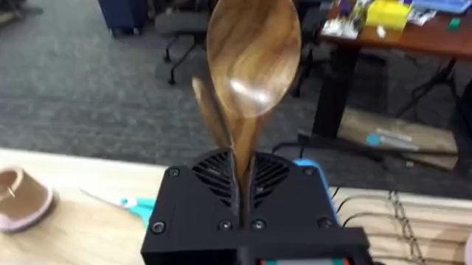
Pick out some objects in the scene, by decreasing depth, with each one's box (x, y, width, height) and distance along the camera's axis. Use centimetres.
1. dark blue bin: [98, 0, 50, 35], 295.2 cm
2. black office chair: [155, 1, 55, 84], 221.8 cm
3. black office chair: [291, 1, 39, 96], 178.7 cm
4. yellow box: [365, 0, 46, 30], 126.3 cm
5. brown wooden desk: [311, 13, 161, 125], 124.2 cm
6. teal scissors: [80, 188, 76, 40], 40.3 cm
7. brown wooden desk: [0, 148, 472, 117], 38.8 cm
8. brown cup: [0, 168, 52, 62], 37.3 cm

